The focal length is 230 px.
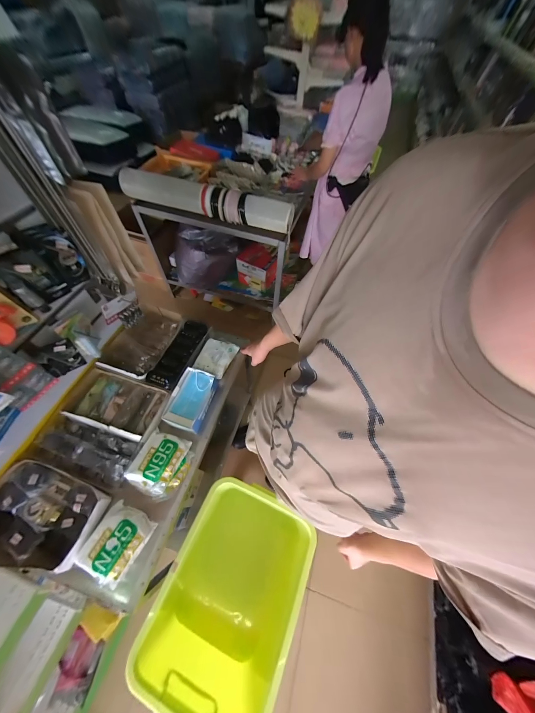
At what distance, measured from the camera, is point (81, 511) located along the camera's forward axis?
0.603 meters

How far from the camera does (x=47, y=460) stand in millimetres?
637

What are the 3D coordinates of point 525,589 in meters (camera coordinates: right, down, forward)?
(0.222, 0.201, 0.199)

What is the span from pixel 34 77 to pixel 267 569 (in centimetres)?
165.2

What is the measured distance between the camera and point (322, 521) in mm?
544

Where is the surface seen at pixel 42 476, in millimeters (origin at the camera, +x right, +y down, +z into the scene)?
(-605, 324, 622)

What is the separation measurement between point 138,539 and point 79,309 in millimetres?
643

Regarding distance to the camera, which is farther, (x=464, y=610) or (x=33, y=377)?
(x=33, y=377)

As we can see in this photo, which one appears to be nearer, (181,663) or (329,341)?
(329,341)

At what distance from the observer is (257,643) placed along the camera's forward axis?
0.828 meters

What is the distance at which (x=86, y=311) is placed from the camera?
0.701 metres

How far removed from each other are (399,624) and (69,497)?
155.6cm

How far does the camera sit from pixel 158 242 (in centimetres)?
169.4

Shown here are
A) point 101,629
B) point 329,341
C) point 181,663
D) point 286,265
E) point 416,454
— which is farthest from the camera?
point 286,265

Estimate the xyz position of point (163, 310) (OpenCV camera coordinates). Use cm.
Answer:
(-40.1, -17.6, 89.4)

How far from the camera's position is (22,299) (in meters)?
0.483

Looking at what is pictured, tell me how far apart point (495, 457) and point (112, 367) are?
0.891 metres

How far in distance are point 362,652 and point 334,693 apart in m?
0.224

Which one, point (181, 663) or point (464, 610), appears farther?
point (181, 663)

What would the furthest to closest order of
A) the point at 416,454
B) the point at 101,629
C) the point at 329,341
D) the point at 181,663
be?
the point at 101,629
the point at 181,663
the point at 329,341
the point at 416,454

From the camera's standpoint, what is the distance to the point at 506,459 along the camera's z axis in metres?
0.158

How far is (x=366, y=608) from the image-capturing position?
111.7cm

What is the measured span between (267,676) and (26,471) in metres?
0.978
